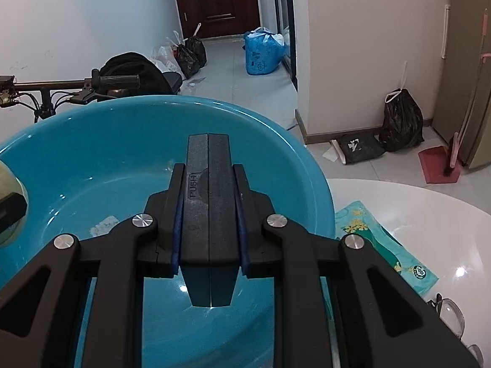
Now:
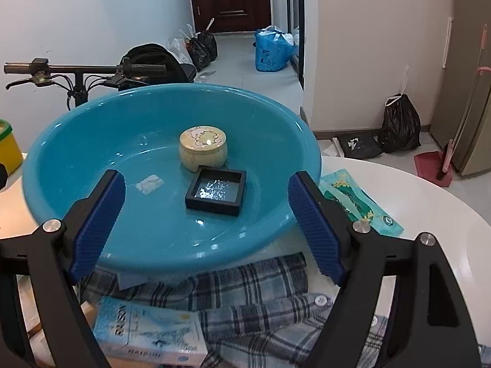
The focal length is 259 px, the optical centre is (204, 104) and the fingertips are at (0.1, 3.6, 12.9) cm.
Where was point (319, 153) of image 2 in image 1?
[326, 183]
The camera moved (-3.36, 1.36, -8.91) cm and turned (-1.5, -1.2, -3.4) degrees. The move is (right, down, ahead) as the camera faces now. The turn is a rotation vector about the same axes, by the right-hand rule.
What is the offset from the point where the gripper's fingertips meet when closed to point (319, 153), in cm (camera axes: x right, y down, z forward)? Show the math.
In image 1: (326, 183)
Lens distortion: too large to triangulate
Depth by eye ≈ 24.8 cm
Right of the camera ≈ 12.0 cm
Down from the camera ≈ 5.1 cm
Offset = (right, down, depth) − fingertips = (12.0, 5.1, 24.8) − (0.1, 3.6, 12.9) = (11.9, 1.5, 11.9) cm
Is that point where the fingertips would close? no
